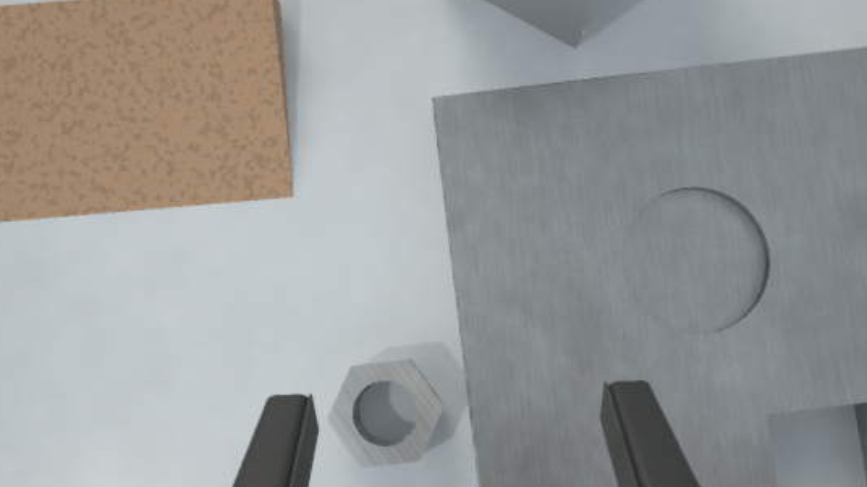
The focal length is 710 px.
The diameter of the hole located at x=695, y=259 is 4.8 cm.
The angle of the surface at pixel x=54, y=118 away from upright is 79 deg.
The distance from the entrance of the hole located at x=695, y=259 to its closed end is 0.4 cm.
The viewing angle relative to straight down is 10 deg.
